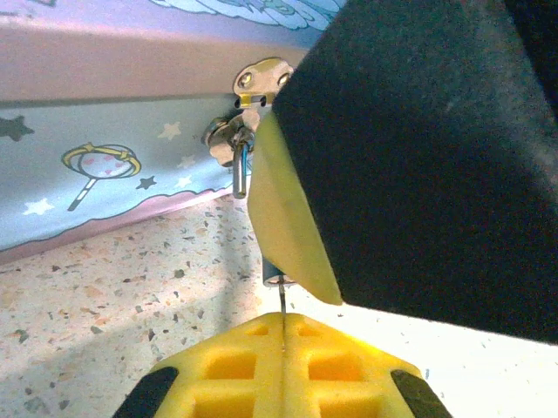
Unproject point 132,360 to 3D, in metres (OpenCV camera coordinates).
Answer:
(-0.042, 0.044, 0.096)

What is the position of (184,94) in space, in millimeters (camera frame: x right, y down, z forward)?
(-23, -28, 82)

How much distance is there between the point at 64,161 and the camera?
0.247ft

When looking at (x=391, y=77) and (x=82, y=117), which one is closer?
(x=391, y=77)

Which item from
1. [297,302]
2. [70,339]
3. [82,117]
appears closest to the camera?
[82,117]

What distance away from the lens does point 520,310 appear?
40mm

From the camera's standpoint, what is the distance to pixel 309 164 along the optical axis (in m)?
0.053

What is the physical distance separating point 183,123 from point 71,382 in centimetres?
7.4

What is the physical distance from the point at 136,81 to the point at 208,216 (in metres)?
0.077

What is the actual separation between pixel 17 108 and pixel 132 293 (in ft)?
0.217

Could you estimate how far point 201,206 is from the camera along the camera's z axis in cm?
14.2

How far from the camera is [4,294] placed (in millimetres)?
92

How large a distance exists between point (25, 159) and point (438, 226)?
0.078 metres

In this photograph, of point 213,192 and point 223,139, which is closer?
point 223,139

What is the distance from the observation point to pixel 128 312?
4.08 inches

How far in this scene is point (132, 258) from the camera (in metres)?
0.115

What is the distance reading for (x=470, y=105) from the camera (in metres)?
0.039

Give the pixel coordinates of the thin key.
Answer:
(282,306)
